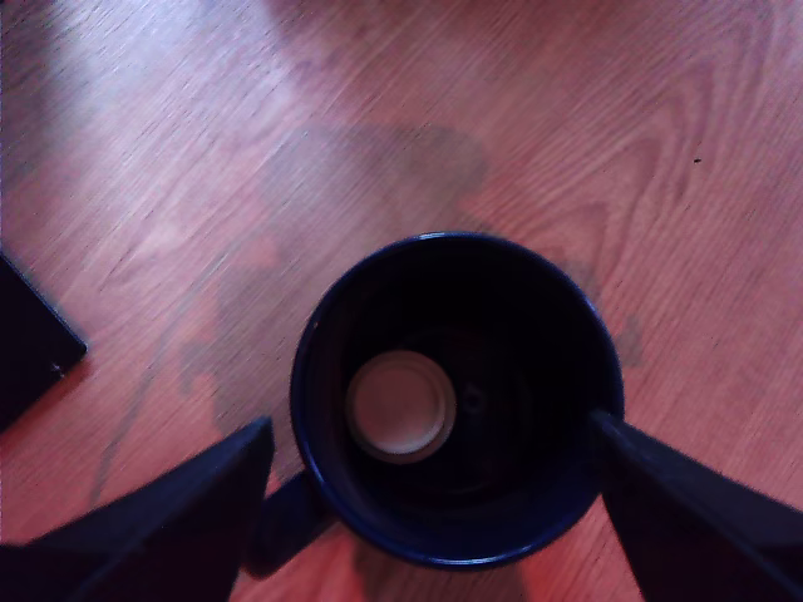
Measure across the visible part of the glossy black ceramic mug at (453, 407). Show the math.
Real span: about 7.9 cm
Edge pixels: (417, 562), (494, 238)
Span in the image = sqrt((494 - 417)^2 + (562 - 238)^2) = 333 px
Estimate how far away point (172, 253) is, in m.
0.254
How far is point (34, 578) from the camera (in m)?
0.064
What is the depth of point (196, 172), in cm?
26.3
